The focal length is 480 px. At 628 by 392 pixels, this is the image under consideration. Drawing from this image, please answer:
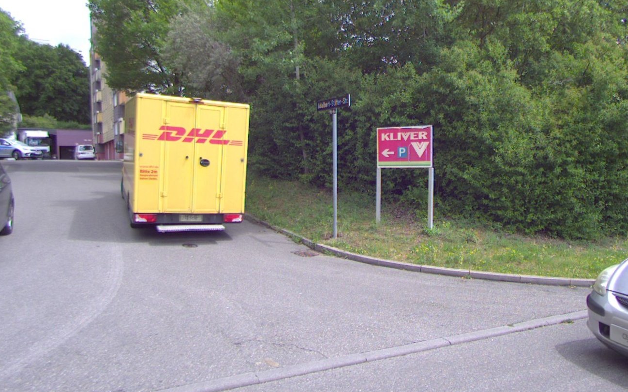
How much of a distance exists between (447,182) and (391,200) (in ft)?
4.93

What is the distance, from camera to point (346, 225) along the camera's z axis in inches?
392

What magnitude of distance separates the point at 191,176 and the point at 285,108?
16.8ft

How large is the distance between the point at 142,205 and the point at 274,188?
206 inches

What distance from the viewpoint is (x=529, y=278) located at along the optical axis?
7.45 meters

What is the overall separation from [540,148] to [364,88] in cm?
467

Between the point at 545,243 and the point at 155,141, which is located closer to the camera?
the point at 155,141

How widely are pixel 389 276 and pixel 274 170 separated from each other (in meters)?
8.23

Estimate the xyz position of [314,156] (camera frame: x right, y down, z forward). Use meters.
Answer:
(0.02, -1.01, 12.87)

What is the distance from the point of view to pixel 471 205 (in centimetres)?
1052

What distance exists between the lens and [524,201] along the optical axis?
10017mm

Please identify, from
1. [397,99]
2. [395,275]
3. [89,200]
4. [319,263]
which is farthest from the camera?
[89,200]

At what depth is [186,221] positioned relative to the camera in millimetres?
9074

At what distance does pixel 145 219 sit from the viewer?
28.6ft

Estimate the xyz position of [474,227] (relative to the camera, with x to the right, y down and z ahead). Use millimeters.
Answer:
(3382, 636, 9875)

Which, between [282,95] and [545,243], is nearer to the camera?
[545,243]

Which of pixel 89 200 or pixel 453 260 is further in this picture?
pixel 89 200

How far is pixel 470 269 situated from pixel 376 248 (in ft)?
5.73

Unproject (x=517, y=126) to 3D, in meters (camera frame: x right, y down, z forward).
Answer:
(4.45, -1.46, 10.23)

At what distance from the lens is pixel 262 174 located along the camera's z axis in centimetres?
1524

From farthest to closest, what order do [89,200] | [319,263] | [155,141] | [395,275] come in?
[89,200]
[155,141]
[319,263]
[395,275]

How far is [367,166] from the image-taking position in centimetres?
1172

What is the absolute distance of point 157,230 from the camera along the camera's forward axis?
8510mm
